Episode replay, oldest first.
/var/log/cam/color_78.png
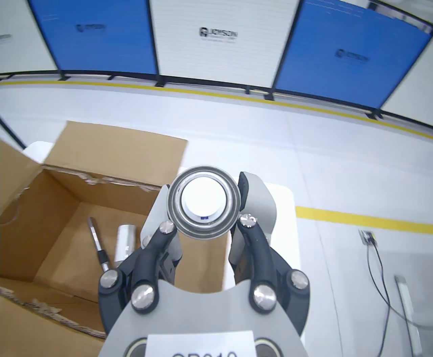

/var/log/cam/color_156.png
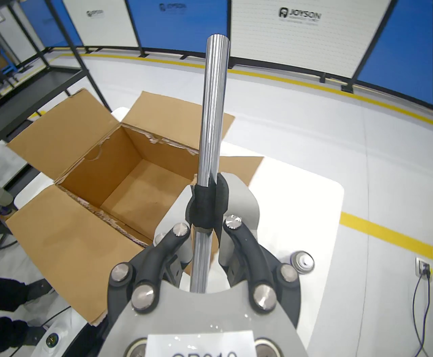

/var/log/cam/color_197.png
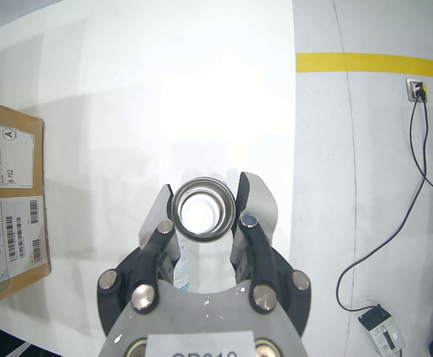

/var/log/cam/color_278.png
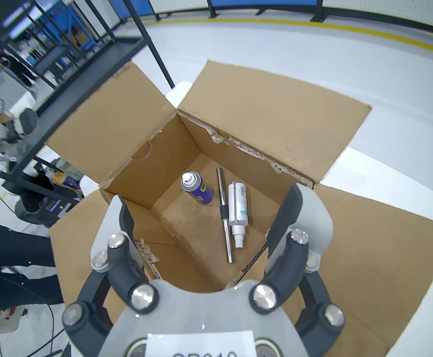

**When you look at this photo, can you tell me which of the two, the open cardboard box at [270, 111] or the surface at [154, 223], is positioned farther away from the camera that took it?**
the surface at [154, 223]

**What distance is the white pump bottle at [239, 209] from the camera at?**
~0.33 meters

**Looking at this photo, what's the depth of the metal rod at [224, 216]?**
~0.36 meters

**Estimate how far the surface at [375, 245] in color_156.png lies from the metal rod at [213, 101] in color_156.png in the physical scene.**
~1.33 meters

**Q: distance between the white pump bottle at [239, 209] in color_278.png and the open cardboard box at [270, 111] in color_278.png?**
~0.19 meters

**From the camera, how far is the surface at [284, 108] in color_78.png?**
~1.96 meters

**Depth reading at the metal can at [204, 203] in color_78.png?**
~0.10 meters

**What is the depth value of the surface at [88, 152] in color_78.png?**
~0.33 meters

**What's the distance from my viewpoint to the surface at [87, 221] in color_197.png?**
~0.22 meters

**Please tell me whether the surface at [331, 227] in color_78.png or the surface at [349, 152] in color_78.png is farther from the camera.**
the surface at [349, 152] in color_78.png

